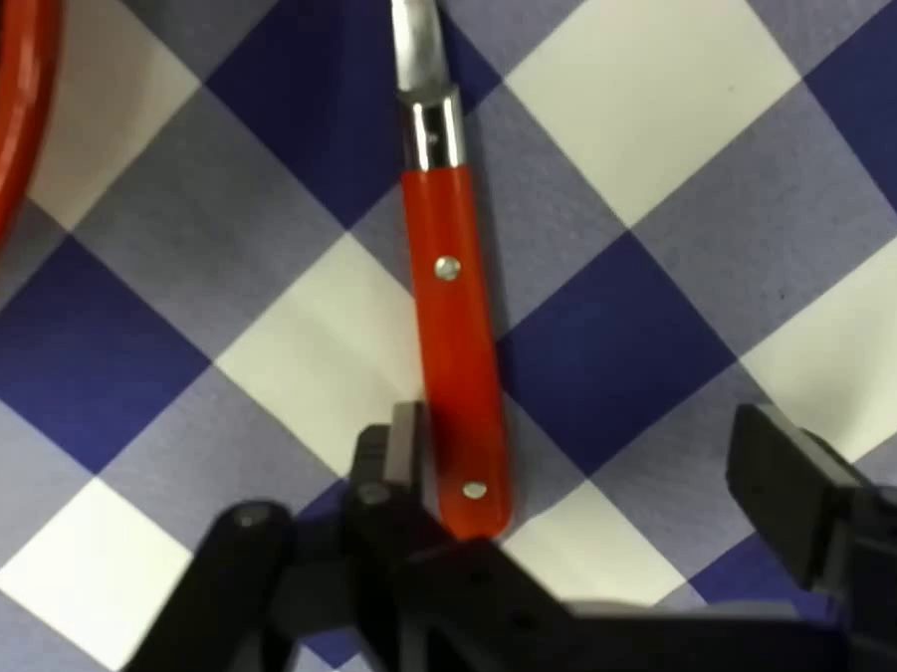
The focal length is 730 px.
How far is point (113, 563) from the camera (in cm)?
18.1
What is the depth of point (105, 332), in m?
0.161
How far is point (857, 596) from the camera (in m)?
0.093
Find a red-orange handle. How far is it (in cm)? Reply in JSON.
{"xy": [452, 305], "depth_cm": 14.9}
